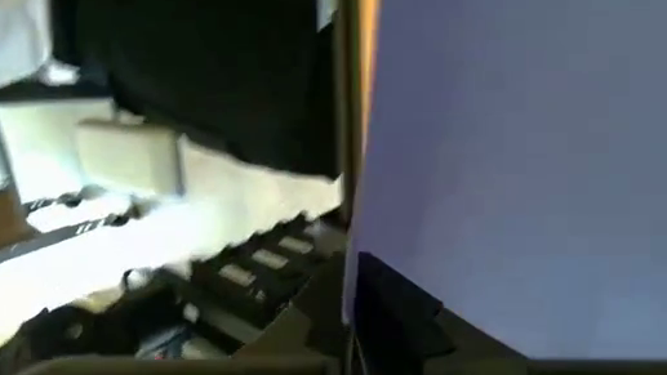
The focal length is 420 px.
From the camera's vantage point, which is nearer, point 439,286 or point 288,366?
point 288,366

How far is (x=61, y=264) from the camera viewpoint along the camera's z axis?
1.646 metres

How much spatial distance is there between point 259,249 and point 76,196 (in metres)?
1.518

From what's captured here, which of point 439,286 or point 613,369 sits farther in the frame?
point 439,286

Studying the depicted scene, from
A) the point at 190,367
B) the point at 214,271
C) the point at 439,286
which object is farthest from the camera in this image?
the point at 214,271

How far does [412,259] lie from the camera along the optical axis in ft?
0.697

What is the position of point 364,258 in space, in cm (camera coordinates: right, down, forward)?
(0.7, 1.6, 9.6)

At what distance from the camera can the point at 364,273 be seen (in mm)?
88

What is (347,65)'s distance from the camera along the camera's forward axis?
0.245 m

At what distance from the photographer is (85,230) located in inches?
65.97

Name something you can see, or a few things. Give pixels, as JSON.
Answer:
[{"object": "dark blue sheet", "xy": [552, 161]}]

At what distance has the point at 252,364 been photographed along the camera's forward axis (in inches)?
1.36

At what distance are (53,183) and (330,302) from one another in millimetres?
1819

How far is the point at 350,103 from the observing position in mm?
251

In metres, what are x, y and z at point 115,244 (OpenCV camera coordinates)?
(-0.951, 0.247, 1.781)

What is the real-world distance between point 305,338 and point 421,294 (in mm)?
26

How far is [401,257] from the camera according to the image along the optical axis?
212 millimetres

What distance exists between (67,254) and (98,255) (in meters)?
0.122
